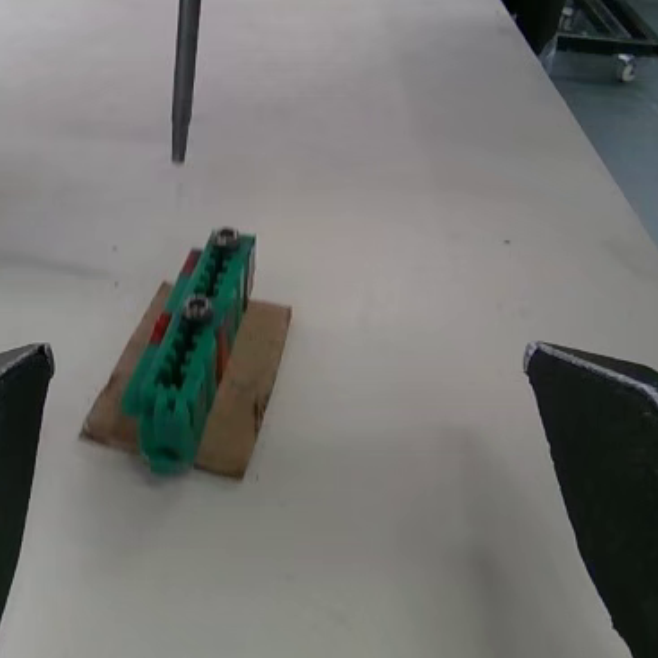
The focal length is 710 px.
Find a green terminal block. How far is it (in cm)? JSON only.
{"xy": [171, 389], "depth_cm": 11.0}
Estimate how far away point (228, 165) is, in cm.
18.7
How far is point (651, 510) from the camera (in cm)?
7.2
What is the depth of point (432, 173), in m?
0.186
